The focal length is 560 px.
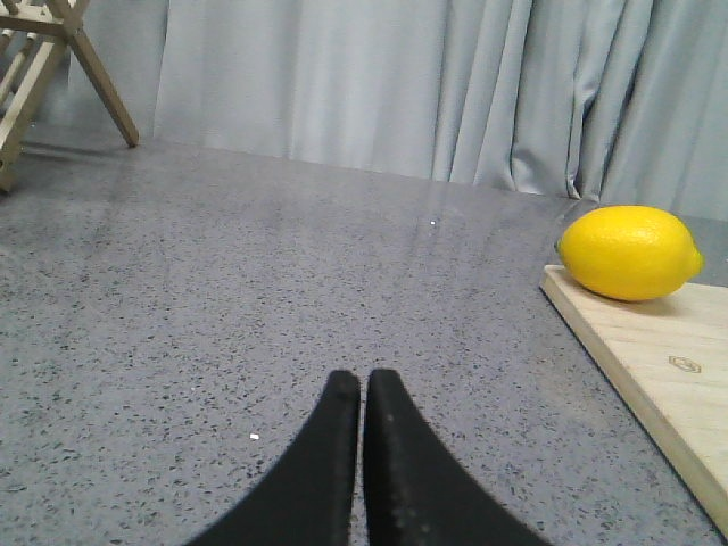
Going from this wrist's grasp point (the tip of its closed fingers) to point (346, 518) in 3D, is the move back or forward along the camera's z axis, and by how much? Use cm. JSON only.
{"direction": "back", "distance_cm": 4.9}

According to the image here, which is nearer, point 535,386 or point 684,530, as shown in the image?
point 684,530

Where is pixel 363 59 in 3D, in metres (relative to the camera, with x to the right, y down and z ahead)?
(-0.002, -0.246, 0.727)

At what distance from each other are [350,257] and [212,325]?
157mm

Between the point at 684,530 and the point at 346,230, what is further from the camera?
the point at 346,230

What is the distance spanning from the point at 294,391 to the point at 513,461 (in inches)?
4.19

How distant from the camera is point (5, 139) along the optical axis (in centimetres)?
45.6

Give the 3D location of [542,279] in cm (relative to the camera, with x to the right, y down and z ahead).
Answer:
(13.9, 2.3, 43.9)

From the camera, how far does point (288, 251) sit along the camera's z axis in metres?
0.447

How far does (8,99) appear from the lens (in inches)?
19.91

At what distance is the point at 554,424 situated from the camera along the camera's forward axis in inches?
11.07

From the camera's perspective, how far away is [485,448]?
257 mm

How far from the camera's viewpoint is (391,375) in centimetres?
10.8

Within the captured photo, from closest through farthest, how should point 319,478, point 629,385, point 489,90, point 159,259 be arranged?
1. point 319,478
2. point 629,385
3. point 159,259
4. point 489,90

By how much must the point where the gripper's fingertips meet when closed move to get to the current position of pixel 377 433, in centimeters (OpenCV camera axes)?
(0.2, -0.3, -2.5)

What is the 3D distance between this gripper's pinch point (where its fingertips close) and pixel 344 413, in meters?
0.024

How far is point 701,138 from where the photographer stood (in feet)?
2.564

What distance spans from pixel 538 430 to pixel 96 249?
1.034 ft

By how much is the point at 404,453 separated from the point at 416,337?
266 mm

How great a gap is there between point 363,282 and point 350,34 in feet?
1.426

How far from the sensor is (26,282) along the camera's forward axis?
341 millimetres

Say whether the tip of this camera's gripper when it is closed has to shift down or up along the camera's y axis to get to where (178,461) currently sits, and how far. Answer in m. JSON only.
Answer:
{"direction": "down", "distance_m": 0.051}

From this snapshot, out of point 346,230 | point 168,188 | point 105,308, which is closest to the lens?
point 105,308

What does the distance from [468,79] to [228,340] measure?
0.541 meters

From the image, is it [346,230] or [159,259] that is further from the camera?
[346,230]

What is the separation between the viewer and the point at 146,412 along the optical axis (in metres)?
0.248

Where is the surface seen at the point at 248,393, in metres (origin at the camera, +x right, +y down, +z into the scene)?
(-0.056, 0.069, 0.270)
